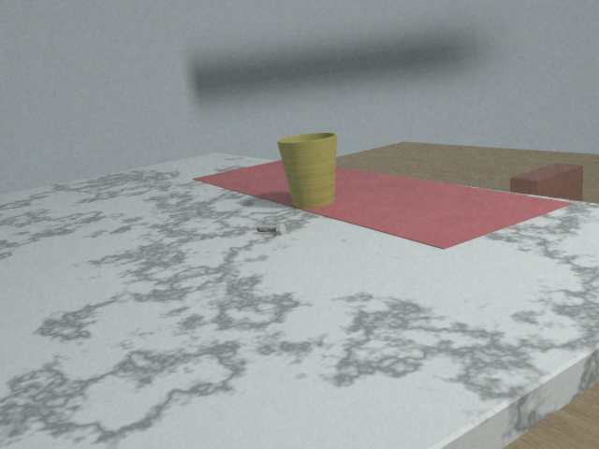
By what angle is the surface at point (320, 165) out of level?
82 degrees.
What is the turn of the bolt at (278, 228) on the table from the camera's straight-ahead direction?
61 degrees.
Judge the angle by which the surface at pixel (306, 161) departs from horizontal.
82 degrees.
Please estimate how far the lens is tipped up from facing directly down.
75 degrees.
